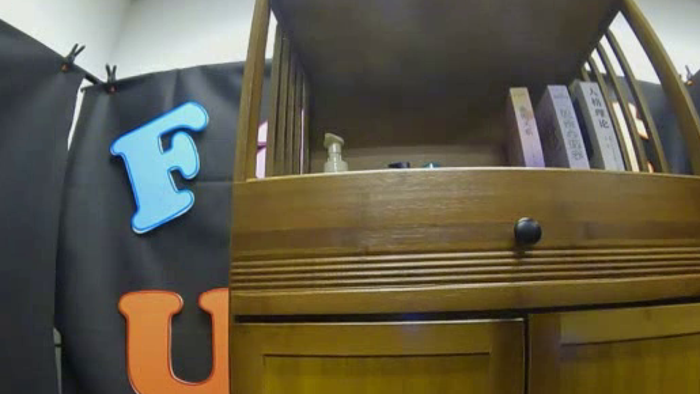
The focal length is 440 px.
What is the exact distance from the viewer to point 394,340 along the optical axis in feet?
1.17

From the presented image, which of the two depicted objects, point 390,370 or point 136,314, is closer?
point 390,370

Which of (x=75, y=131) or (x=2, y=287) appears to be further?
(x=75, y=131)

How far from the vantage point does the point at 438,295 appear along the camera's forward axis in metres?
0.37

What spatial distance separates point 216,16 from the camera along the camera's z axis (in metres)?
1.80

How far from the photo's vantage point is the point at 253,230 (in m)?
0.41

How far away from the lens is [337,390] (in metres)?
0.35

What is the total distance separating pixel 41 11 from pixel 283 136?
5.180 ft

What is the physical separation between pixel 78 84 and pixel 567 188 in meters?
1.15

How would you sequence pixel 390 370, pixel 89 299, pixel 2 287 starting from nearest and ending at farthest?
pixel 390 370
pixel 2 287
pixel 89 299

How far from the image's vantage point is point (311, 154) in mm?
881

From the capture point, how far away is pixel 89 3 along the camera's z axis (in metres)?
1.62

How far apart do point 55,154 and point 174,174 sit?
1.024ft

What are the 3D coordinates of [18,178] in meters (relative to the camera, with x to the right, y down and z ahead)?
(-0.713, -0.091, 0.753)

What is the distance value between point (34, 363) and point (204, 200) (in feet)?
1.81

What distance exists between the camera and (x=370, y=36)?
73.8 centimetres

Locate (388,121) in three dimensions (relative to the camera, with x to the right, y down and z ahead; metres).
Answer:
(0.081, -0.186, 0.922)

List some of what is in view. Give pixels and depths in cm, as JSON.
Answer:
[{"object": "small pump bottle", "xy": [335, 151], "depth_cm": 84.1}, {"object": "shoe cabinet", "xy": [480, 336], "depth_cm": 35.6}]
